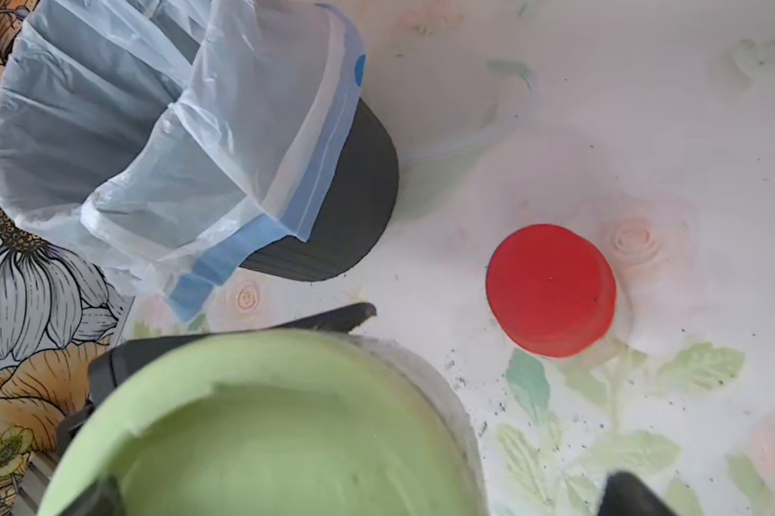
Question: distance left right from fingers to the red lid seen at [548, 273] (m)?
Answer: Just about 0.105 m to the right.

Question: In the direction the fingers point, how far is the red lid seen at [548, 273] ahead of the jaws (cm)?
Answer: It's 19.4 cm.

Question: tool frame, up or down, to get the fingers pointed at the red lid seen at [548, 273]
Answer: Shift down.

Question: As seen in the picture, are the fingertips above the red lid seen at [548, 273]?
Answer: No.

